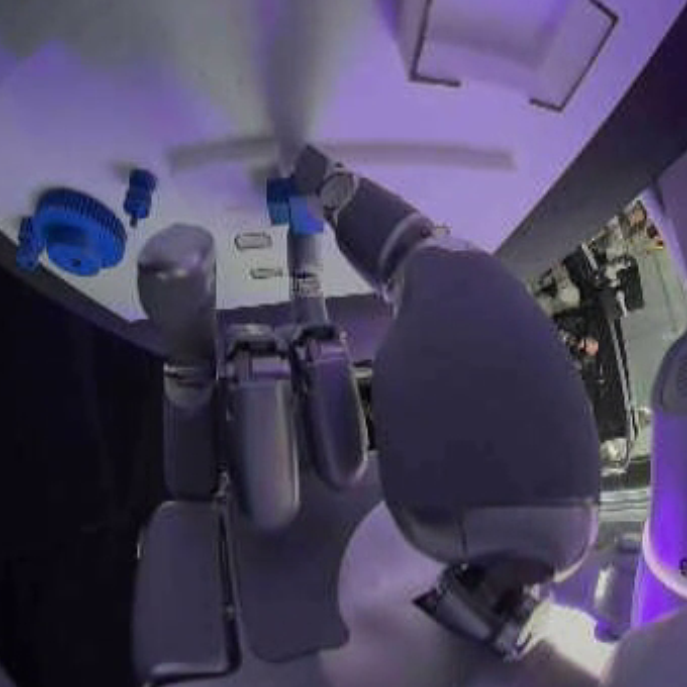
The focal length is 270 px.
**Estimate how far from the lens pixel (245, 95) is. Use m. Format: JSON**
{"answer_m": 0.084}

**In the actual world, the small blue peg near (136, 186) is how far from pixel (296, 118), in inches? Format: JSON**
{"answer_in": 3.3}

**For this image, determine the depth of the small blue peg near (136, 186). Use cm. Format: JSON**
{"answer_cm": 10.1}

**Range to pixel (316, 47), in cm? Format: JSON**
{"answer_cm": 7.1}

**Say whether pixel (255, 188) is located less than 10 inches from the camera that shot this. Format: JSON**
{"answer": true}

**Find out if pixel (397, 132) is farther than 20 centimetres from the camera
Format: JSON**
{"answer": false}

